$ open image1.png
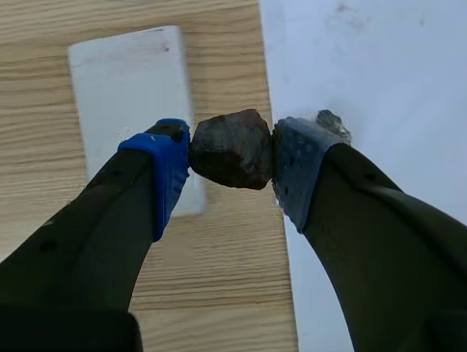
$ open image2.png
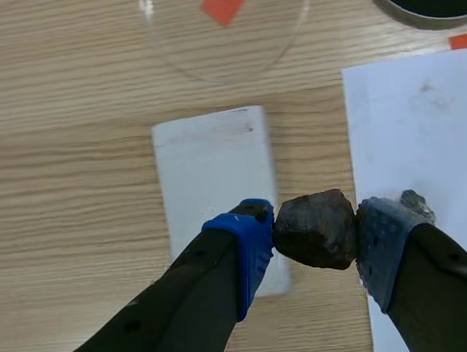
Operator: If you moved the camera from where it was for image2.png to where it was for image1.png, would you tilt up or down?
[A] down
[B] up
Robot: [A]
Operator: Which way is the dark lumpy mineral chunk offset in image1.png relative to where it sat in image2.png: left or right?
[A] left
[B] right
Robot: [A]
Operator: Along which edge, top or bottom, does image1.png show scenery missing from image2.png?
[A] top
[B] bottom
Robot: [B]
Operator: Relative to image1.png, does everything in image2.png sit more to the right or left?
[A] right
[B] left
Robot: [A]
